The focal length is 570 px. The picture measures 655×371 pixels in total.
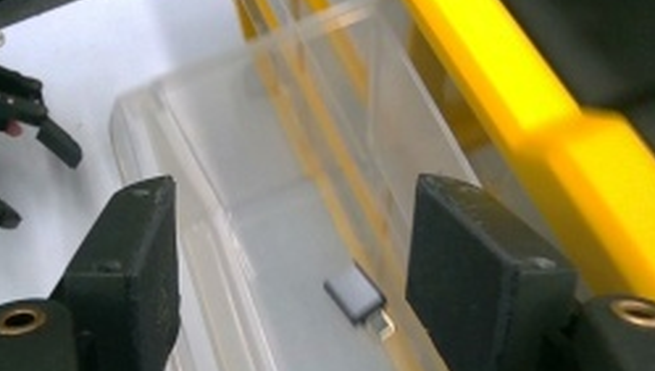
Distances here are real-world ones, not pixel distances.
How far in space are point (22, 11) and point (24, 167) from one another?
1102 millimetres

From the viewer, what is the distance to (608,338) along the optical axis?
0.071m

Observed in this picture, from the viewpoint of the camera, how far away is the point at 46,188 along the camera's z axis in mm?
473

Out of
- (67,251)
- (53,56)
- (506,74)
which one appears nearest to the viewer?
(506,74)

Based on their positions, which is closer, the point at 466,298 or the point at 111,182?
the point at 466,298

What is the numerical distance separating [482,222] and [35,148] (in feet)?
1.619

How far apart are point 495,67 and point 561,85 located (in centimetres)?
1.3

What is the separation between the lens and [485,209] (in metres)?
0.098

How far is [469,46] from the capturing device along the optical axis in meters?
0.132

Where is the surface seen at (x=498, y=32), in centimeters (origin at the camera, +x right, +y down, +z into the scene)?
(3.7, -3.3, 13.3)

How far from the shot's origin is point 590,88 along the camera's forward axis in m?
0.125

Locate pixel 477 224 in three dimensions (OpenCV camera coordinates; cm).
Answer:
(2.3, 0.6, 9.1)

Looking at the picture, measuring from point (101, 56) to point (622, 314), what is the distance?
538 millimetres

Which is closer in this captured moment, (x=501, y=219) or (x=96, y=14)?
(x=501, y=219)

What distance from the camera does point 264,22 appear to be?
404 mm

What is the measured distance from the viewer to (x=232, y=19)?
545mm

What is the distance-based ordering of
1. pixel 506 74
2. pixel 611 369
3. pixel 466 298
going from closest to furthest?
pixel 611 369 → pixel 466 298 → pixel 506 74

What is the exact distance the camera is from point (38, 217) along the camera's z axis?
461 millimetres

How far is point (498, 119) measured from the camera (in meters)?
0.125

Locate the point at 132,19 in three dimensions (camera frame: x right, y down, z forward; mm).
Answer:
(-189, -160, 547)

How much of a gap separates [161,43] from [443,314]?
49.5 centimetres

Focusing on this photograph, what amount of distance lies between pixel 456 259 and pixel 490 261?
0.011 meters
